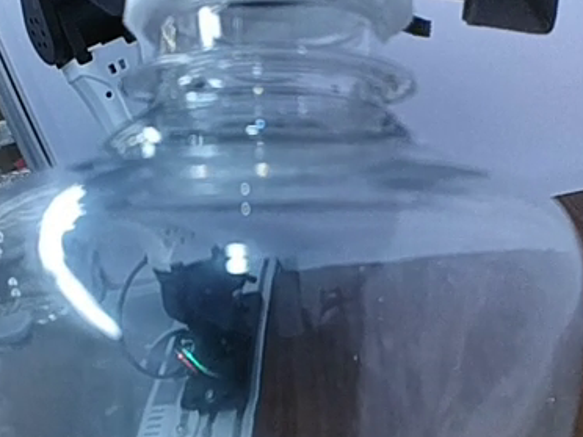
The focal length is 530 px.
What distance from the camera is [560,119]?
0.656m

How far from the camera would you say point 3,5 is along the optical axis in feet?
1.988

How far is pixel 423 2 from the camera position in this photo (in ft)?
1.947

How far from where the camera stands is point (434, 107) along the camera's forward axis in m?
0.655

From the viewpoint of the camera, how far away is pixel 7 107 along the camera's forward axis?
67.1 centimetres

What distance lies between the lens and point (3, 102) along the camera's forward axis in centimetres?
66.7

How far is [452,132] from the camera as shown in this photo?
2.197 feet

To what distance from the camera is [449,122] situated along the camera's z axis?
26.12 inches

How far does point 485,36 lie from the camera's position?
23.93 inches
